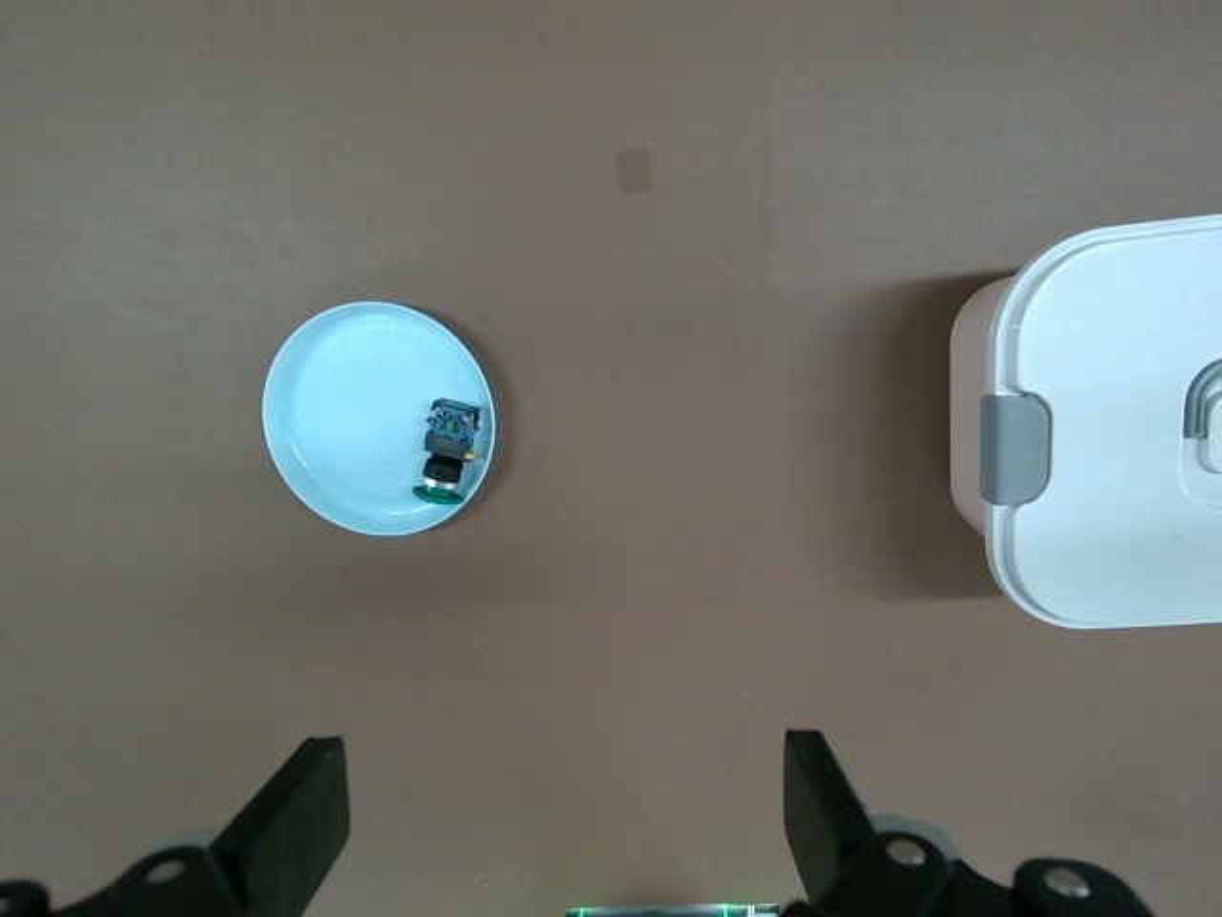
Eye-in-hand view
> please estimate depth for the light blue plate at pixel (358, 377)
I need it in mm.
586 mm from the camera.
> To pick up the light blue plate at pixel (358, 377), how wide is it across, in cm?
roughly 18.6 cm
